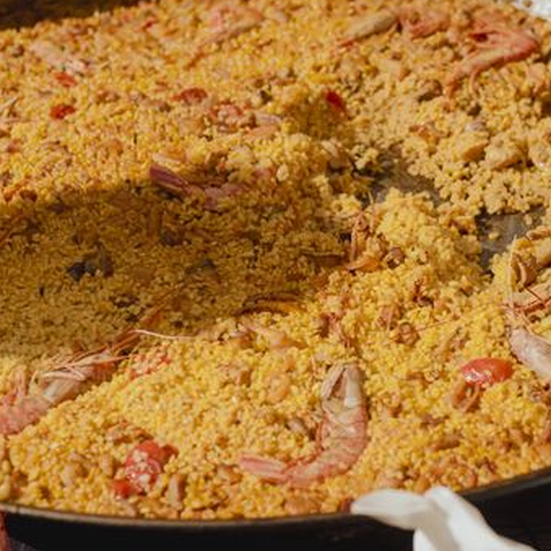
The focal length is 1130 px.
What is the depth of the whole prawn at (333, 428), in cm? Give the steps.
Endpoints: (247, 473), (357, 365)
Actual size ≈ 19.6 cm
Size in the image = √((357 − 247)² + (473 − 365)²) = 154 px
Depth = focal length × actual size ÷ size in the image = 1130 × 19.6 ÷ 154 = 143.8 cm
